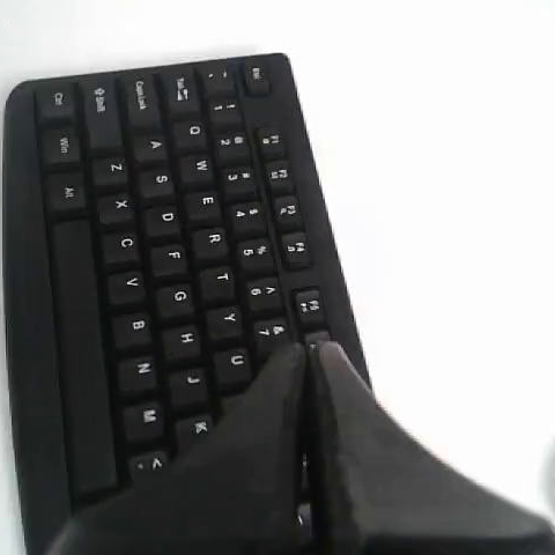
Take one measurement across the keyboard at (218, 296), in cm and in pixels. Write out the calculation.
Real span ≈ 14.3 cm
Opposite edges: (6, 320), (344, 282)
Span in pixels = √((344 − 6)² + (320 − 282)²) = 340 px
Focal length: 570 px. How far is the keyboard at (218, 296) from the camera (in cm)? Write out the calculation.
Distance from the camera = focal length × real span / span in pixels = 570 × 14.3 / 340 = 24.0 cm
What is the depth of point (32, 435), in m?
0.222
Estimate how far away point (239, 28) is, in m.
0.311
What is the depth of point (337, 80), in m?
0.309
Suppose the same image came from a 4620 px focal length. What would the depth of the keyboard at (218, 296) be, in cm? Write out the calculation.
Distance from the camera = focal length × real span / span in pixels = 4620 × 14.3 / 340 = 194.3 cm
